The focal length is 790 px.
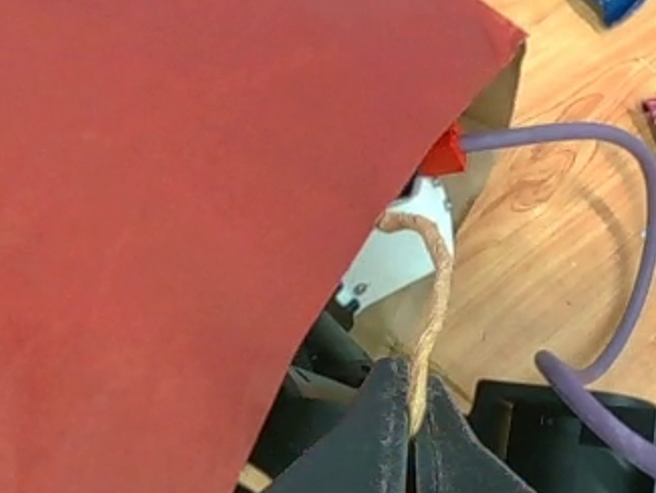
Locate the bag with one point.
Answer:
(61, 158)

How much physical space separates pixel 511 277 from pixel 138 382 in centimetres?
23.1

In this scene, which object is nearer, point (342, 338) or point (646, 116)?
point (342, 338)

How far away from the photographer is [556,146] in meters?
0.409

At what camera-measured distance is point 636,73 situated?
0.420m

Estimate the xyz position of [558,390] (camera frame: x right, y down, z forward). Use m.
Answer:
(0.071, 0.044, 0.235)

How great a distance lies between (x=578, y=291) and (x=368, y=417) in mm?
299

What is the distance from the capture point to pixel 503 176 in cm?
40.4

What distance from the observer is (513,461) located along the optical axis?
0.773ft

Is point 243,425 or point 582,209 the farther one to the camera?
point 582,209

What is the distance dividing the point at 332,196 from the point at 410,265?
5.02 inches

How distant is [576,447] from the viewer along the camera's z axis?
218 mm

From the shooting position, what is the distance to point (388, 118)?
0.753 ft

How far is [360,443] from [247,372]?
10.6 centimetres

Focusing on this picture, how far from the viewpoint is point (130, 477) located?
19.7cm

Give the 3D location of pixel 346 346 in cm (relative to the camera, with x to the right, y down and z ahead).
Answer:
(0.7, 3.7, 29.5)

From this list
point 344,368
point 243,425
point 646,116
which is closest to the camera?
point 243,425

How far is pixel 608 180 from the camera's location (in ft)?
1.323
